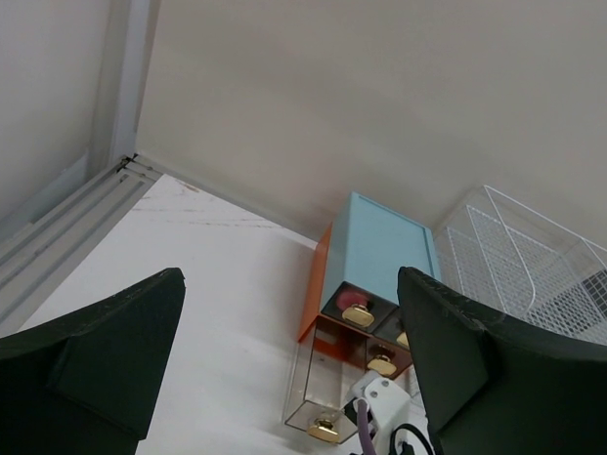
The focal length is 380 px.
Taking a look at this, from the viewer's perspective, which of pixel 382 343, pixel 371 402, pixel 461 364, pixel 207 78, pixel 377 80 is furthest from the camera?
pixel 207 78

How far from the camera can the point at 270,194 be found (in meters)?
0.76

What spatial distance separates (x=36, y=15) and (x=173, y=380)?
46.9 centimetres

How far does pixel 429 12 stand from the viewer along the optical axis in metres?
0.54

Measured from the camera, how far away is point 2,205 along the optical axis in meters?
0.56

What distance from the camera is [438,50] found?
22.42 inches

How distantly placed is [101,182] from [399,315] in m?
0.54

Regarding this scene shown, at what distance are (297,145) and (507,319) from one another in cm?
62.6

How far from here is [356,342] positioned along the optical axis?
54.6 cm

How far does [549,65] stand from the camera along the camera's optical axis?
1.830 feet

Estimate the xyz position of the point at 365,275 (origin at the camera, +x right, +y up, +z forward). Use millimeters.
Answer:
(80, -63, 499)

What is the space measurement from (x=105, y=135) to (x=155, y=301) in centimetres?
75.1

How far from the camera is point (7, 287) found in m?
0.45

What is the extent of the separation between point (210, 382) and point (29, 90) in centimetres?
45.6

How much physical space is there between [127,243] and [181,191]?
167 millimetres

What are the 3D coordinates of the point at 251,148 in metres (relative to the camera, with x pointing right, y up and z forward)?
(-0.095, 0.145, 0.707)

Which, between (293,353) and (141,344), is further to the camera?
(293,353)

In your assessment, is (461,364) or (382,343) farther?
(382,343)

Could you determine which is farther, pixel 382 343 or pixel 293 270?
pixel 293 270

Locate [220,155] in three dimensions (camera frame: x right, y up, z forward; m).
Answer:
(-0.157, 0.136, 0.725)

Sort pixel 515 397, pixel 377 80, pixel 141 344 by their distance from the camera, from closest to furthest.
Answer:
1. pixel 515 397
2. pixel 141 344
3. pixel 377 80

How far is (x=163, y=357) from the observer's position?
128 mm

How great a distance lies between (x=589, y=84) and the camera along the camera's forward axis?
1.849 ft
